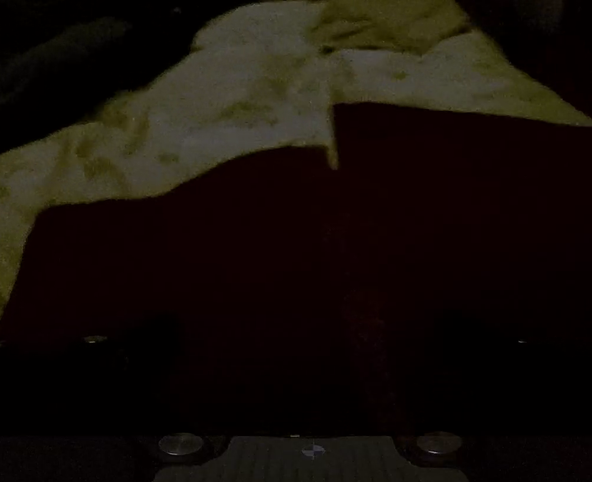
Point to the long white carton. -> Not in frame
